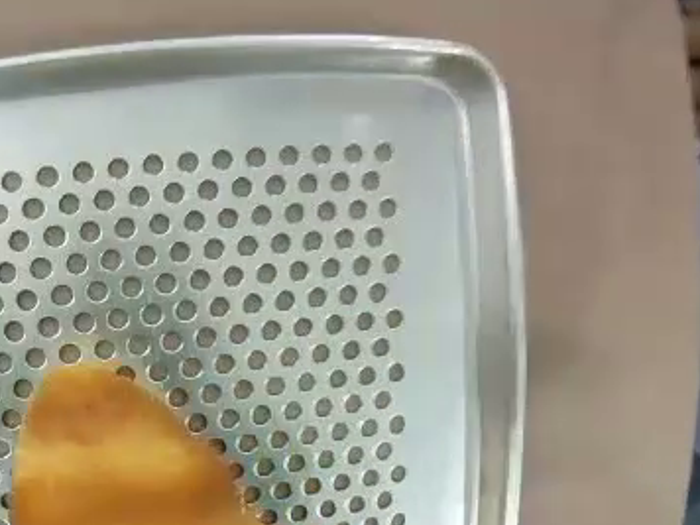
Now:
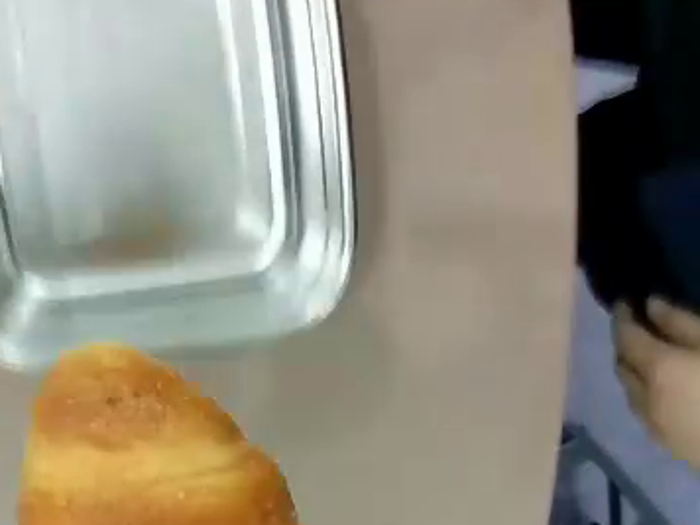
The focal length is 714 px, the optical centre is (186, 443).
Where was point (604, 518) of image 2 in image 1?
hidden
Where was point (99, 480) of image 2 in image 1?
moved
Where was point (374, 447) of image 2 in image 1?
out of view
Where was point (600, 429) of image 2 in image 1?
hidden
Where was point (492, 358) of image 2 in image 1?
out of view
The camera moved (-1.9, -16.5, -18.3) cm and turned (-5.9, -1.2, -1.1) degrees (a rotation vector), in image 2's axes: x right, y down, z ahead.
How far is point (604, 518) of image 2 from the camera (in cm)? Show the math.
In image 1: hidden, so can't triangulate
Estimated depth ≈ 130.3 cm
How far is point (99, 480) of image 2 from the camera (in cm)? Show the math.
In image 1: it moved, so can't triangulate
Estimated depth ≈ 10.4 cm
